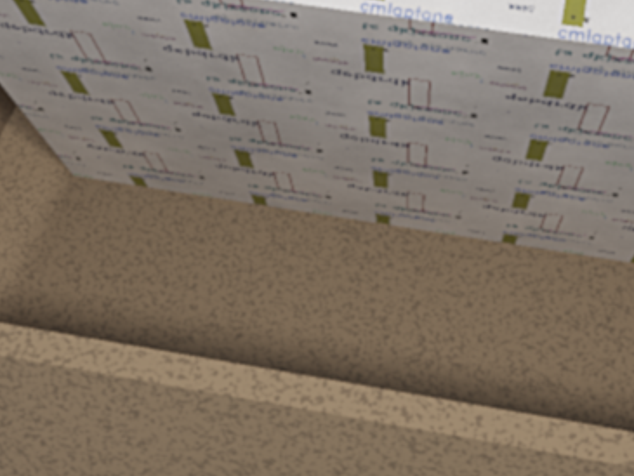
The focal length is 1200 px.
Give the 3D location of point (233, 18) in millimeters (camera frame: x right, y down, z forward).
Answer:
(-25, -66, 361)

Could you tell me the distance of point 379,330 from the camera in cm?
49.2

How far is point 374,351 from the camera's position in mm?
484

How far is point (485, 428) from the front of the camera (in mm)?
319

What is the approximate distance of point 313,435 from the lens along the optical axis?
33.0cm

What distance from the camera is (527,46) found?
34.4 cm

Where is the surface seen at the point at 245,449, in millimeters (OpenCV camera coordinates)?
(-21, 61, 342)

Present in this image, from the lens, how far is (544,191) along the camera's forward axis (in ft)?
1.497

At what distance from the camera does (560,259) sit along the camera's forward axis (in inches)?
20.54

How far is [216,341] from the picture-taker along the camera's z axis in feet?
1.595
